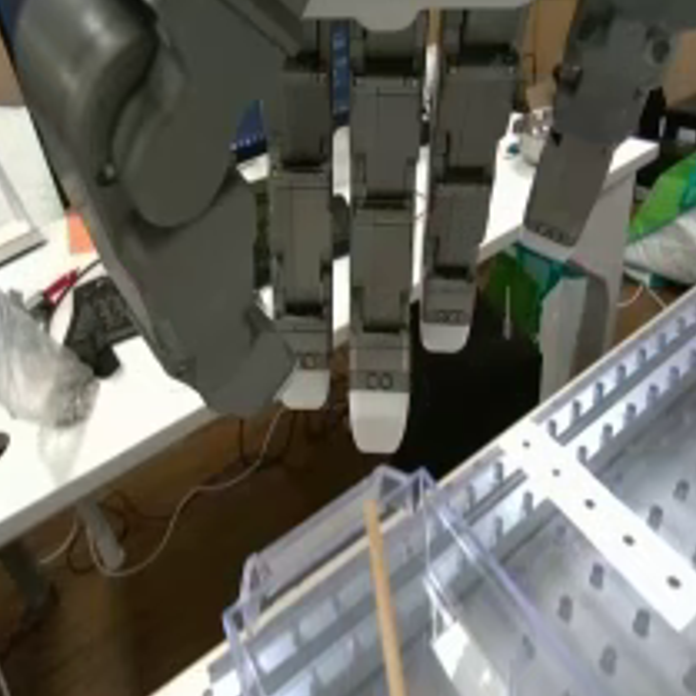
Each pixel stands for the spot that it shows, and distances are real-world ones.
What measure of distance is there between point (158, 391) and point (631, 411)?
0.48 m

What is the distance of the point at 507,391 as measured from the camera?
91.6 centimetres

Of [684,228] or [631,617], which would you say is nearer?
[631,617]

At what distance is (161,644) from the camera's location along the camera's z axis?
46.17 inches

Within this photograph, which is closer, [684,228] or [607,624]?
[607,624]

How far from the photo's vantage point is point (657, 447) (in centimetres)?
29.0

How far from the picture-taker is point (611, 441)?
0.30m

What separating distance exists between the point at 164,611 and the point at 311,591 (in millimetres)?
1203

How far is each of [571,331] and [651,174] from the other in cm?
156.2

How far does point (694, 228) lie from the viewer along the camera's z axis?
1.68 meters

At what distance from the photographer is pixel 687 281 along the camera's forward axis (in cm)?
163.7

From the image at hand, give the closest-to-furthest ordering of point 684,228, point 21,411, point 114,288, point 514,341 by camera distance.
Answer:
point 21,411
point 114,288
point 514,341
point 684,228

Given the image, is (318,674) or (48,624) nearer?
(318,674)

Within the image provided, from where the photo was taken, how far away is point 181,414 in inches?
20.07

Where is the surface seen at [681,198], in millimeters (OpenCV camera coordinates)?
(1301, -441, 1723)

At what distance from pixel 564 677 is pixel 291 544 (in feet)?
0.40

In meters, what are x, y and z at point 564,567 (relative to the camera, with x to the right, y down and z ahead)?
(0.120, 0.092, 0.249)

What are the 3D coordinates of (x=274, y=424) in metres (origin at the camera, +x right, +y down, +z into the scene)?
(-0.259, 0.204, 1.632)

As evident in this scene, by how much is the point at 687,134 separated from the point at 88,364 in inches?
101.53

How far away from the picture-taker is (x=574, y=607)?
0.767 feet

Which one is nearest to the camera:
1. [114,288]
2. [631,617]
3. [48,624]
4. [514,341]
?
[631,617]

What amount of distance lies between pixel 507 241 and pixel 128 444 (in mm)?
541

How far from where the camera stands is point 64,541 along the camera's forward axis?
57.71 inches
